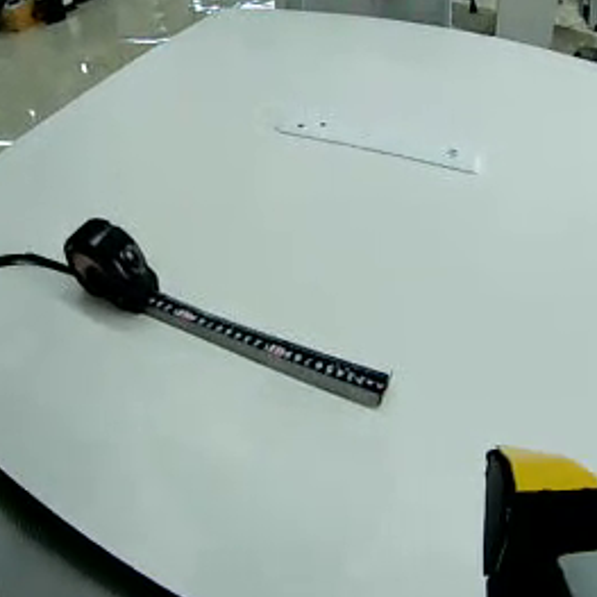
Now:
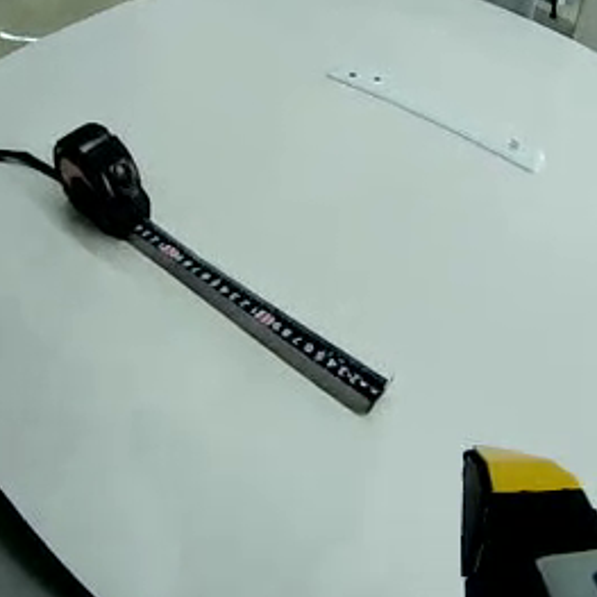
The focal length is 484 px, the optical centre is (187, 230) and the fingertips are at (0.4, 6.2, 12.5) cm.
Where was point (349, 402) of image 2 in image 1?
[361, 400]
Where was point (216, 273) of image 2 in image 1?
[227, 324]
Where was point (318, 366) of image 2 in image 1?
[330, 378]
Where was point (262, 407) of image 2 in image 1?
[290, 421]
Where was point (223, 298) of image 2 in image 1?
[238, 342]
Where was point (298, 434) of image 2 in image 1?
[325, 435]
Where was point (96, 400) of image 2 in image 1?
[152, 447]
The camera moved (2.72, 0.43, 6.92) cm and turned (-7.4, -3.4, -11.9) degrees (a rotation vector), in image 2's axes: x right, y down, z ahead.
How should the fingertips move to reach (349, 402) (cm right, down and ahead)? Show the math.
Same point in image 1: (361, 400)
Lens distortion: too large to triangulate
Depth ≈ 29.8 cm
Right of the camera ≈ 10.9 cm
Down from the camera ≈ 11.6 cm
Offset = (right, down, depth) - fingertips = (10.9, 11.6, 29.8) - (0.4, 6.2, 12.5) = (10.5, 5.4, 17.3) cm
Between the fingers? no
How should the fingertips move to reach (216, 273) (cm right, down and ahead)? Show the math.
Same point in image 1: (227, 324)
Lens distortion: small
Without the rotation = (227, 324) rotated by (7.4, 3.4, 11.9) degrees = (241, 270)
Parallax in x = 241 - 216 = 25 px
Pixels from centre = 241 - 187 = 54 px
Depth = (focal length · move right - pixels from centre · move ahead) / parallax = (484 · 2.72 - 54 · 6.92) / 25 = (1316.48 - 373.68) / 25 = 942.8 / 25 = 37.7 cm
Right of the camera = (x - centre x) · depth / focal length = (216 - 187) · 37.7 / 484 = 2.3 cm
Down from the camera = (y - centre y) · depth / focal length = (273 - 230) · 37.7 / 484 = 3.3 cm
Offset = (right, down, depth) - fingertips = (2.3, 3.3, 37.7) - (0.4, 6.2, 12.5) = (1.9, -2.9, 25.2) cm
Between the fingers? no
